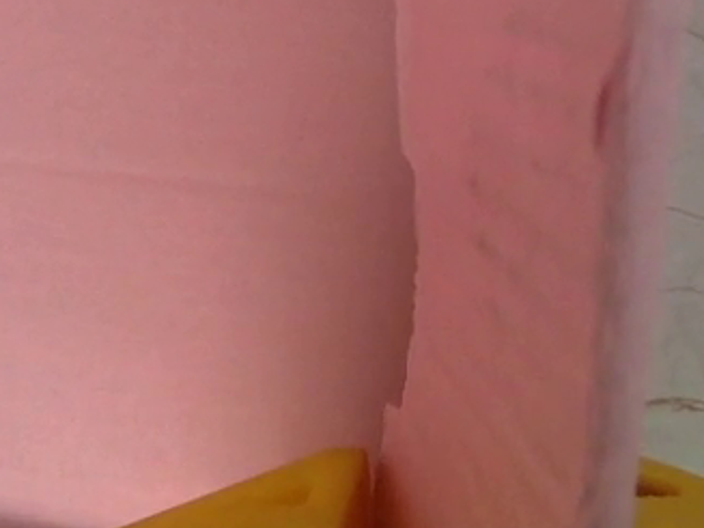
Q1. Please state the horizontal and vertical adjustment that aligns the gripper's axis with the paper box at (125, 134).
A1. 4.0 cm left; 3.3 cm up

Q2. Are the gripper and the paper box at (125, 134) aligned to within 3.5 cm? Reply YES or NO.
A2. NO

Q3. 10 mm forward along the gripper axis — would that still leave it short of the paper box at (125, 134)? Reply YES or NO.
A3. YES

